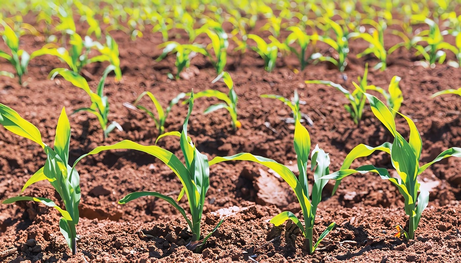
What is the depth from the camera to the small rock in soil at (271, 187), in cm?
227.3
